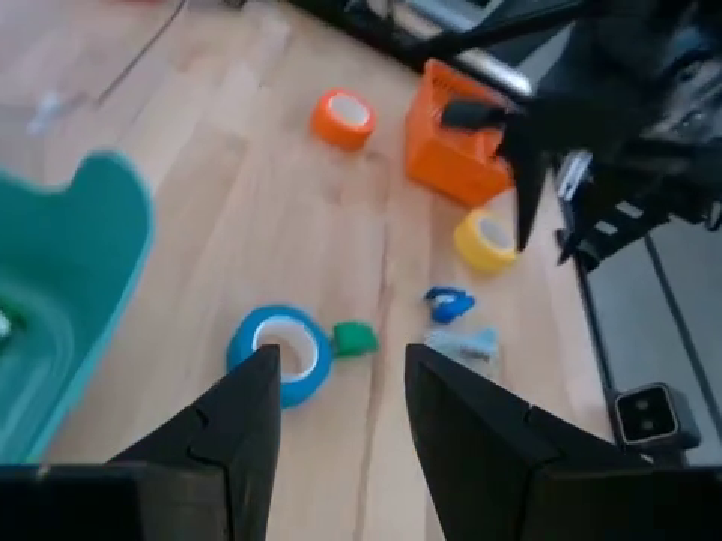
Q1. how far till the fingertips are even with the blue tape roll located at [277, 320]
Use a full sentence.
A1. Along the gripper's pointing direction, the blue tape roll located at [277, 320] lies ahead of the fingertips by 18.0 centimetres.

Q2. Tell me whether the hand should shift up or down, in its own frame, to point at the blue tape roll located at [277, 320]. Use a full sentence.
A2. To aim directly at the blue tape roll located at [277, 320], the end effector must shift, in its own frame, down.

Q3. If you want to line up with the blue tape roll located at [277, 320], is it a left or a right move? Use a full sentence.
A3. To bring the tool in line with the blue tape roll located at [277, 320], nudge it left.

